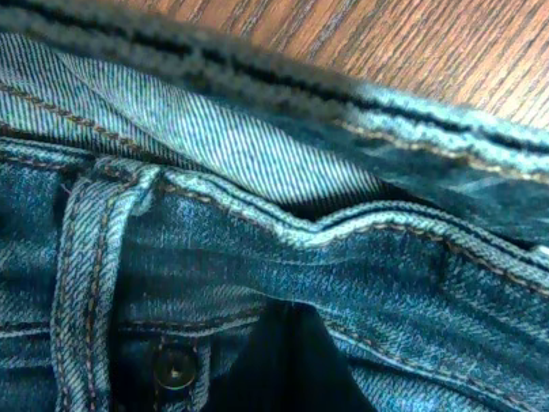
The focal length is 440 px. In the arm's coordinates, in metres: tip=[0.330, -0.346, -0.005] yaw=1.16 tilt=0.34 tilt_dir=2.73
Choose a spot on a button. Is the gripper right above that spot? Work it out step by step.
Button: at (175, 366)
Spot straight below the gripper: (287, 317)
Gap right in the image ≈ -0.026 m
Gap up in the image ≈ -0.013 m
Image right, in the arm's axes = (cos(yaw), sin(yaw)) = (cos(1.16), sin(1.16)) = (0.399, 0.917)
Image up, in the arm's axes = (-sin(yaw), cos(yaw)) = (-0.917, 0.399)
Move = gap right × image right + gap up × image up = -0.026 × (0.399, 0.917) + (-0.013) × (-0.917, 0.399) = (0.002, -0.029) m
New position = tip + move = (0.330, -0.346) + (0.002, -0.029) = (0.332, -0.375) m
Length of the move = √(0.002² + (-0.029)²) = 0.029 m
Lined up (within 0.02 m)? 0.029 ≥ 0.02, so no
